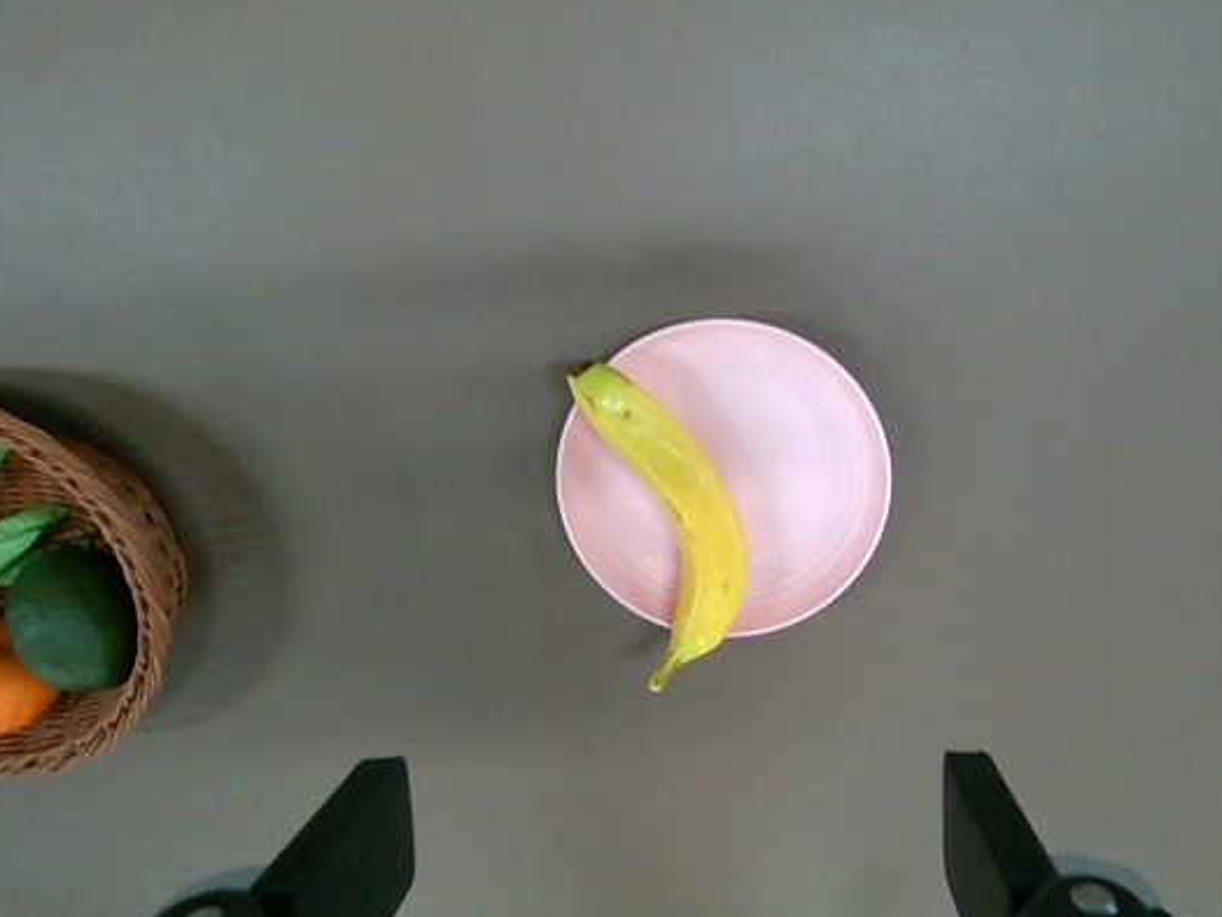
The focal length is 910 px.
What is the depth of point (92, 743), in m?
0.542
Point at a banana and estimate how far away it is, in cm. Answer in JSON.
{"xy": [647, 437], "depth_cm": 49.6}
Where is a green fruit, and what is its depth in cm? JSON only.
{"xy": [71, 612], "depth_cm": 51.0}
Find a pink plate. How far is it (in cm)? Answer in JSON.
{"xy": [782, 416], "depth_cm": 53.8}
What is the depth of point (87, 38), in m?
0.490
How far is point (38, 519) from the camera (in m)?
0.529
